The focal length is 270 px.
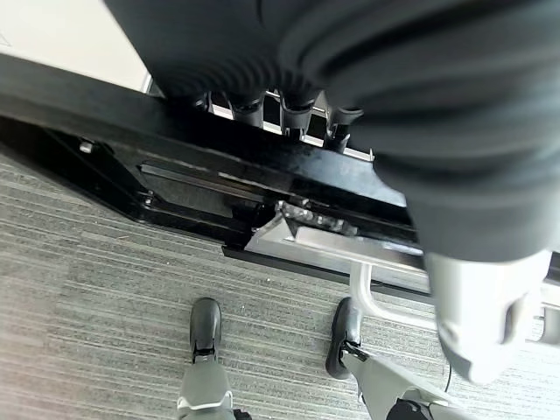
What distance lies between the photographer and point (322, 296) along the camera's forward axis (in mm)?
692

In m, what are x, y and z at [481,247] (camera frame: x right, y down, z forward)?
(0.049, 0.005, 0.067)

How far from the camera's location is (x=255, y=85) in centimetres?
7.9

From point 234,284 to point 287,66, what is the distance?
0.63 metres

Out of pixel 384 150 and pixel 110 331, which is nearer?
pixel 384 150

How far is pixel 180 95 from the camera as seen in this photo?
96 mm

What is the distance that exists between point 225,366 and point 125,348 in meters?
0.23

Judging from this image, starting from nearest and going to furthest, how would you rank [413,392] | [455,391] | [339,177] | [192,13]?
[192,13]
[339,177]
[413,392]
[455,391]

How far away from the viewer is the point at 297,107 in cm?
10.8

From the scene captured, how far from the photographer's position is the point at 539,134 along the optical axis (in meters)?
0.05

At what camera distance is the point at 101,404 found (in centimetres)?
59.6

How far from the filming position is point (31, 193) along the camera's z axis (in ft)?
2.02

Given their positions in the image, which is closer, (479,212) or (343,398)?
(479,212)

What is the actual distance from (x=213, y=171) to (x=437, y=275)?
0.298 feet

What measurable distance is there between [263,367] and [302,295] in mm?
194

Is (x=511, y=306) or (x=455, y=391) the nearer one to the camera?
(x=511, y=306)

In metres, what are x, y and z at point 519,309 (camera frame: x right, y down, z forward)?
(0.094, 0.033, 0.107)

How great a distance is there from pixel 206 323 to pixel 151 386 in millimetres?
186

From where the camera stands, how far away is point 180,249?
0.65 m

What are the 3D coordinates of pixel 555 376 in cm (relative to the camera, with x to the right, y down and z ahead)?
(79.7, 44.2, 77.0)

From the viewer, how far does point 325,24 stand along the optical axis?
0.05m

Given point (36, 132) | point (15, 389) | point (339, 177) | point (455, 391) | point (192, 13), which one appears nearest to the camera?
point (192, 13)

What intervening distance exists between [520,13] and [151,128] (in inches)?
4.25
